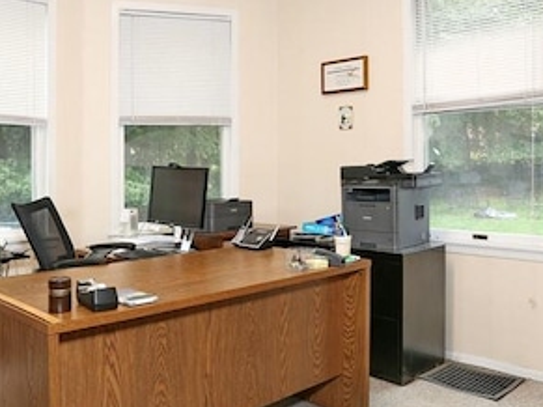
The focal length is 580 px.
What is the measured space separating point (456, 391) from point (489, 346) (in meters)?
0.49

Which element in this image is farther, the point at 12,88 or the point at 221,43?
the point at 221,43

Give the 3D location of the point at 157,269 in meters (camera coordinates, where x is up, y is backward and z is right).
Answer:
(-0.28, -2.52, -0.50)

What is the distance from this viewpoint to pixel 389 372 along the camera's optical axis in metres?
3.42

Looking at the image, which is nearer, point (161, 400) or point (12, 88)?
point (161, 400)

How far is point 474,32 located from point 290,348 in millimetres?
2295

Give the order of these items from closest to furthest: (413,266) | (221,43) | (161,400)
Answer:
(161,400) < (413,266) < (221,43)

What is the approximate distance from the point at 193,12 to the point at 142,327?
2.92 meters

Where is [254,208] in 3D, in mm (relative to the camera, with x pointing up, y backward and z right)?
(-30, -4604, -142)

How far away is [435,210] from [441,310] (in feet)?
2.13

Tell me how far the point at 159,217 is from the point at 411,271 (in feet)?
5.31

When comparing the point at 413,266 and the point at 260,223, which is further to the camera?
the point at 260,223

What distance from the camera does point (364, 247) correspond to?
11.6 feet

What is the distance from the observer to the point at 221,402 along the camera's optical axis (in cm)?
234

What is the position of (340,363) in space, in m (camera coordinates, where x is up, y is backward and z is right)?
(-0.77, -2.92, 0.33)

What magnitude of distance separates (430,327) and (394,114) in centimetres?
138

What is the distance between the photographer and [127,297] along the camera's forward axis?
76.8 inches

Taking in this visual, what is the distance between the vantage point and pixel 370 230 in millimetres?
3520

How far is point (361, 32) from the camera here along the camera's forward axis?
4.05 metres

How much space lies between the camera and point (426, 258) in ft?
11.5

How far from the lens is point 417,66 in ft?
12.6

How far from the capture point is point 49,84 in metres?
3.85

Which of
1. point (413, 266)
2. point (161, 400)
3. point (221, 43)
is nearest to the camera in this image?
point (161, 400)
